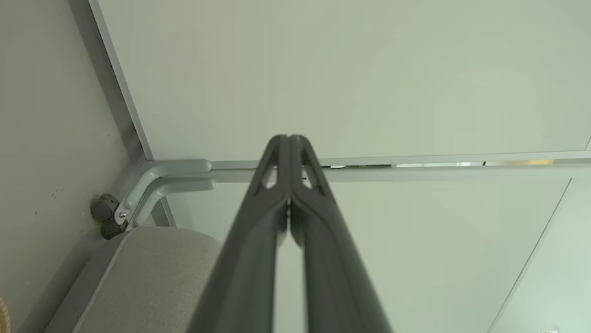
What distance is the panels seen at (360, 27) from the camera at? 67.8 centimetres
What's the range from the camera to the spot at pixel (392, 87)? 76.8 centimetres
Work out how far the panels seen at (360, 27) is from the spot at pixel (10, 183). 72.2 centimetres
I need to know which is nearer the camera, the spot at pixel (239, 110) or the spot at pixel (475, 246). The spot at pixel (239, 110)
